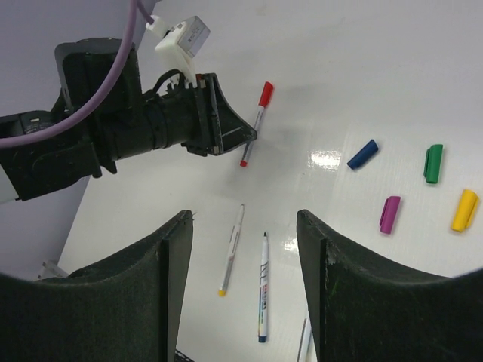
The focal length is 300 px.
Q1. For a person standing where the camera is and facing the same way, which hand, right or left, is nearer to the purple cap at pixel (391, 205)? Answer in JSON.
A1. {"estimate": "right"}

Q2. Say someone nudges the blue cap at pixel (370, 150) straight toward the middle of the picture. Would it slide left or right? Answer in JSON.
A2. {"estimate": "left"}

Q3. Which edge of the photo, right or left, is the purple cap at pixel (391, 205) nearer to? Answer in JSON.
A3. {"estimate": "right"}

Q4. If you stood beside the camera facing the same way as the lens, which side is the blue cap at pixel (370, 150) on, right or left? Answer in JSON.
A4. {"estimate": "right"}

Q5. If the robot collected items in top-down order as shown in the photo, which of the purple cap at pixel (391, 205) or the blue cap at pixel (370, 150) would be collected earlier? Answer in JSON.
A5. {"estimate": "the blue cap"}

